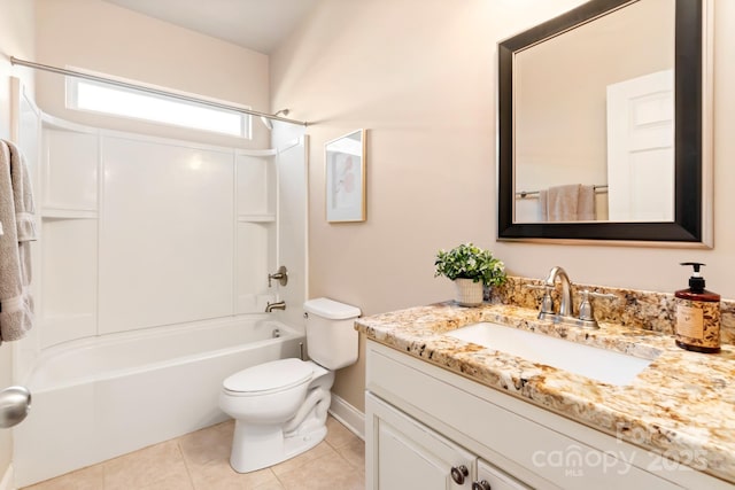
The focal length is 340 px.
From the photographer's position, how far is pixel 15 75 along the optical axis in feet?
5.65

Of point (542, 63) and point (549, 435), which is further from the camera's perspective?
point (542, 63)

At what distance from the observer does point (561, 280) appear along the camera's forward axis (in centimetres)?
105

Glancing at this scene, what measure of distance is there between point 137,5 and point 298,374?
283 cm

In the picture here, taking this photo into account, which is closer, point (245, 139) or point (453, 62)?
point (453, 62)

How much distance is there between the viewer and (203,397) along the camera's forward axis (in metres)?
2.05

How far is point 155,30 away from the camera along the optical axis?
2621 mm

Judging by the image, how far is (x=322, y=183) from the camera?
90.9 inches

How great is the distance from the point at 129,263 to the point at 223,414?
135cm

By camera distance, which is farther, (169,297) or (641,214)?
(169,297)

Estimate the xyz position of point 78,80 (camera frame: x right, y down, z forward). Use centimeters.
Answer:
(-205, -116, 240)

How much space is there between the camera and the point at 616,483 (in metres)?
0.54

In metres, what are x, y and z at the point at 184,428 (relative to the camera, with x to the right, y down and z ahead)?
(-1.07, 1.08, 1.98)

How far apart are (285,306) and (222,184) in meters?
1.22

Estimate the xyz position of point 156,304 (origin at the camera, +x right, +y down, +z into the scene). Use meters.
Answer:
(-1.65, 0.47, 2.65)

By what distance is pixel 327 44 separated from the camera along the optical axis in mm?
2262

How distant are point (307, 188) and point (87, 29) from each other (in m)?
1.89

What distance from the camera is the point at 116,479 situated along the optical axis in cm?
163

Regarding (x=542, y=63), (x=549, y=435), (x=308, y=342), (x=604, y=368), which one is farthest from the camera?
(x=308, y=342)

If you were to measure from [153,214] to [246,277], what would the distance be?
2.96 feet

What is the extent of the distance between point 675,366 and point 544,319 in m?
0.35

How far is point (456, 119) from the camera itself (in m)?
1.43

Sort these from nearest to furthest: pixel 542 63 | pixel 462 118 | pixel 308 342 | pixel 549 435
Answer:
pixel 549 435 → pixel 542 63 → pixel 462 118 → pixel 308 342
